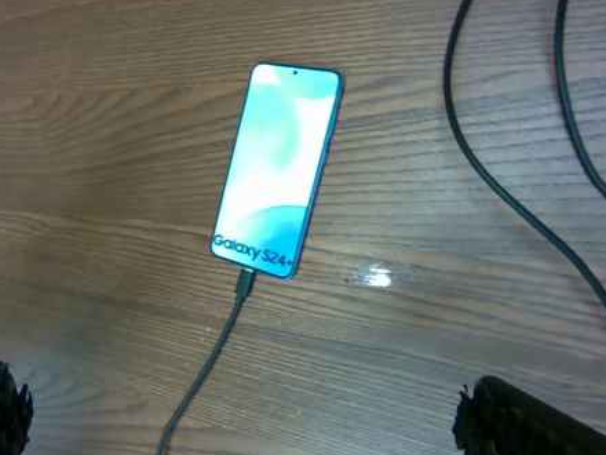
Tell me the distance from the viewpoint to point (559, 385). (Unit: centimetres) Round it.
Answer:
Maybe 29 cm.
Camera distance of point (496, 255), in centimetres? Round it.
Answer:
I'd estimate 30 cm.
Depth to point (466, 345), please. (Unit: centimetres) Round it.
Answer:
I'd estimate 30 cm.
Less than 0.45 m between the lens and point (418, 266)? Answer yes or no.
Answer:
yes
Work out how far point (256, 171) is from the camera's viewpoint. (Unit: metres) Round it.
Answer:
It's roughly 0.35 m from the lens.
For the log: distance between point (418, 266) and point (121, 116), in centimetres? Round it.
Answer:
I'd say 29 cm.
